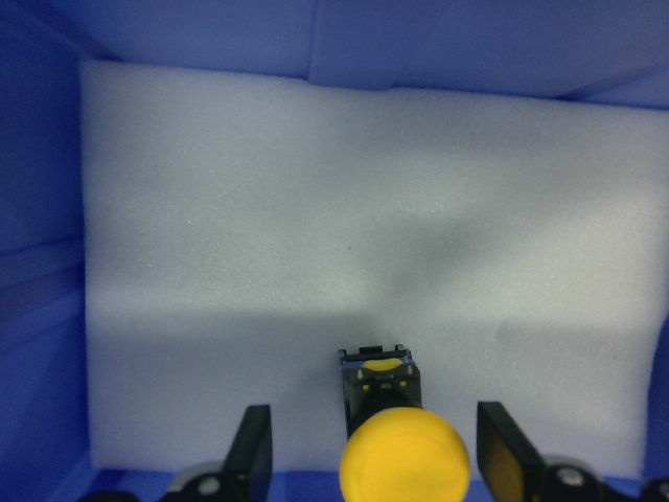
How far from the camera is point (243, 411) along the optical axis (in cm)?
21.7

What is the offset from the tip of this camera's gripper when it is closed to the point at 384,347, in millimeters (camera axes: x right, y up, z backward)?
(9, 15, -56)

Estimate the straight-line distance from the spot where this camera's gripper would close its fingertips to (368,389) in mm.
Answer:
14

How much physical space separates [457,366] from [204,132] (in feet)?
0.491

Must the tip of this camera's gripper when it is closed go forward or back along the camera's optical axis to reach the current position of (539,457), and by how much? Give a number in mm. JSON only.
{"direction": "back", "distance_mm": 42}

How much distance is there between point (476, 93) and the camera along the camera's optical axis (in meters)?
0.202

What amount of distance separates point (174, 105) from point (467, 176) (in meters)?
0.125

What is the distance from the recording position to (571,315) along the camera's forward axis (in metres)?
0.220

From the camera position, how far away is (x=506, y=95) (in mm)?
202

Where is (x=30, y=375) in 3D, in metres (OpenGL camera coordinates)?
(-0.110, -0.045, -0.174)

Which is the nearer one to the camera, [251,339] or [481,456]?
[481,456]

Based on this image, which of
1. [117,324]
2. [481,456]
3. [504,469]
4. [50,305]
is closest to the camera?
[504,469]

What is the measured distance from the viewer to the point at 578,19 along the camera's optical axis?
129mm

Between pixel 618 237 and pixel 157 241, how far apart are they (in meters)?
0.201

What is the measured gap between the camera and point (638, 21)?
0.421 ft

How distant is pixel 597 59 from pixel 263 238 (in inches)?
5.45

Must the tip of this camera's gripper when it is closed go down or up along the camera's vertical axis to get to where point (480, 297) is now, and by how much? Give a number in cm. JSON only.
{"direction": "up", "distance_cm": 3.7}

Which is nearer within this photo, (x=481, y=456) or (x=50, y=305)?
(x=481, y=456)

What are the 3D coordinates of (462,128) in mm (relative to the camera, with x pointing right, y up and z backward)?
(53, 52, -204)

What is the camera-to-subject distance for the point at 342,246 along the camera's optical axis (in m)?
0.210

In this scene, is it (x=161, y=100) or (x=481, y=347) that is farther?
(x=481, y=347)

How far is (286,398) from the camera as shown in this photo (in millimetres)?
217

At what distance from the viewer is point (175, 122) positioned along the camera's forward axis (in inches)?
7.78

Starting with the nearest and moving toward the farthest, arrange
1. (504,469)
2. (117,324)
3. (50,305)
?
1. (504,469)
2. (50,305)
3. (117,324)

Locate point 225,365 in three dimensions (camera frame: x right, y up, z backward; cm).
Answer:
(-4.9, -5.0, -21.4)

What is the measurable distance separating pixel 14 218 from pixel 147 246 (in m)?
0.052

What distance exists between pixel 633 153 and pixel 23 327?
0.822 feet
